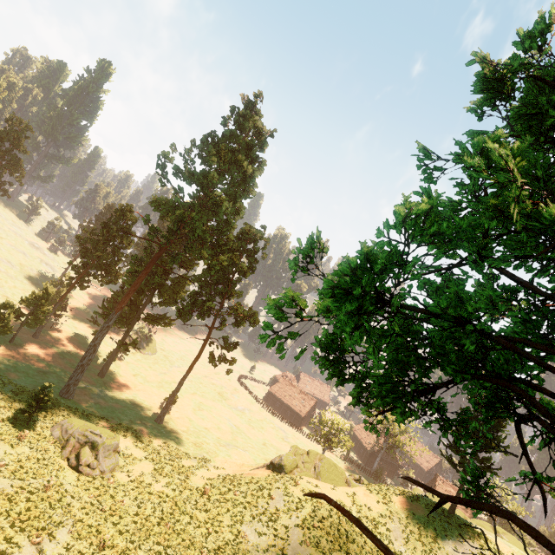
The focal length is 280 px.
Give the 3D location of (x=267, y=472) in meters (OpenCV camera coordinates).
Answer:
(-0.98, 19.22, 27.39)

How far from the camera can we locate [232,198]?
3484 centimetres

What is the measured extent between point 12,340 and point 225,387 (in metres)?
42.2

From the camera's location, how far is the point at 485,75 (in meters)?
5.72

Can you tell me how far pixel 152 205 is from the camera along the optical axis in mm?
36594

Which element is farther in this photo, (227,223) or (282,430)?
(282,430)

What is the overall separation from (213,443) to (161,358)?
32.7 meters

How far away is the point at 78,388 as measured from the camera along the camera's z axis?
34.6 m

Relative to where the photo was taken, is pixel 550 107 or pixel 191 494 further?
pixel 191 494

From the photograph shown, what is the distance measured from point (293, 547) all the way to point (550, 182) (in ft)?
82.5

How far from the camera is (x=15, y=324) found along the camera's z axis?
4238cm

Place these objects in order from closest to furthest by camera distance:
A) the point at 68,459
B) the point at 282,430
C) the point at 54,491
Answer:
the point at 54,491, the point at 68,459, the point at 282,430

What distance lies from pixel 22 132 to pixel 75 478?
67.5 m

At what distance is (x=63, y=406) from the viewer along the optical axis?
95.6ft

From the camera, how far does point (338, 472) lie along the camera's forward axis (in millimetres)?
29797

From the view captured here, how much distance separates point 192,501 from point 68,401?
19031 mm

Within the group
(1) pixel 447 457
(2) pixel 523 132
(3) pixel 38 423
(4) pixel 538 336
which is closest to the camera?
(4) pixel 538 336

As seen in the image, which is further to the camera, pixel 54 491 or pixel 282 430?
pixel 282 430

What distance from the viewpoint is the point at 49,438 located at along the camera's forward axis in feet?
74.0

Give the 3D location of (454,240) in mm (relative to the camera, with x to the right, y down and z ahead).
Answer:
(2030, -422, 3176)

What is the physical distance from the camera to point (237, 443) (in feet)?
145

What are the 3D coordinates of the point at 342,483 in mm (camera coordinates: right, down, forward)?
(6886, 21663, 29188)

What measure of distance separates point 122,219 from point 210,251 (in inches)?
751
